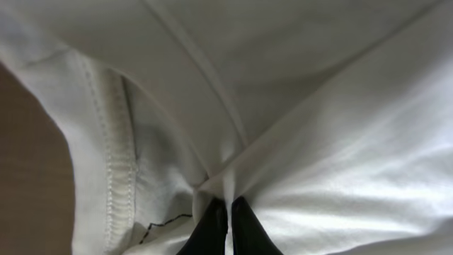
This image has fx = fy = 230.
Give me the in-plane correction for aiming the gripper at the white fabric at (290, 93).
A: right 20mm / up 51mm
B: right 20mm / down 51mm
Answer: A
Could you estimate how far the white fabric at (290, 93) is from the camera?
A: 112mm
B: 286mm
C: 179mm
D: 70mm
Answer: D
